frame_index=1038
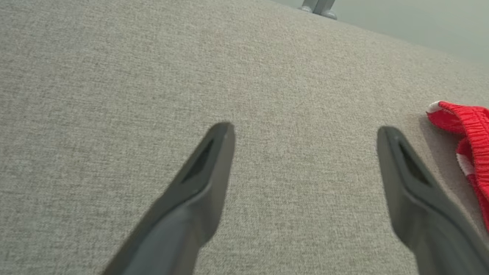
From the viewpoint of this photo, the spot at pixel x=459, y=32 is 76.7 cm away.
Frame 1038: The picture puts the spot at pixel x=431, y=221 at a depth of 7.5 cm.
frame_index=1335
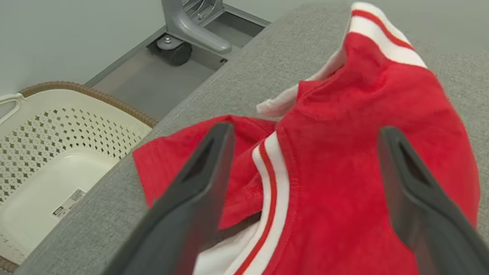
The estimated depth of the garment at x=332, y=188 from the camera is 16.7 cm.
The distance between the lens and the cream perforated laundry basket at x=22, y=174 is 58.9 cm.
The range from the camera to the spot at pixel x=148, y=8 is 69.3 cm.
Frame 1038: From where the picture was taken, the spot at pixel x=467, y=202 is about 24.7 cm away.
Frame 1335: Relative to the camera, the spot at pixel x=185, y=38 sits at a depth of 75.2 cm.
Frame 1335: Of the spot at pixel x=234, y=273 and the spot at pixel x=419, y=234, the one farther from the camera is the spot at pixel x=234, y=273.
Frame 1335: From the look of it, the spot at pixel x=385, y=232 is 15.3 cm from the camera.
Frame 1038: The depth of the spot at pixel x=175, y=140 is 20.4 cm.
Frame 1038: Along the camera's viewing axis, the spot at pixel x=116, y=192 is 17.6 cm out.
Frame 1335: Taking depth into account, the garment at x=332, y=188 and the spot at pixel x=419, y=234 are 8.8 cm apart.
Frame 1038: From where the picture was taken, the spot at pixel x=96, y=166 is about 18.1 cm away.
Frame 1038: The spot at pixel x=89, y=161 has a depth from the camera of 18.2 cm.
